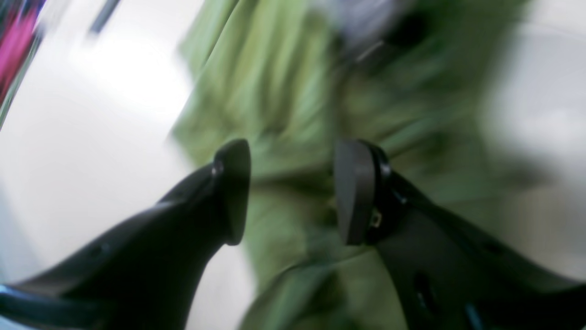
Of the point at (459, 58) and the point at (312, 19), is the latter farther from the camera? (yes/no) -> Yes
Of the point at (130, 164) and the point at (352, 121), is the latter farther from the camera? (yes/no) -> No
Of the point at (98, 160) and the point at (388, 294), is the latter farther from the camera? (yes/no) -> No
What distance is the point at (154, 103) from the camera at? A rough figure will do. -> ~30 centimetres
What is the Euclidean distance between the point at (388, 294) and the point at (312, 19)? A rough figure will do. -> ~22 centimetres
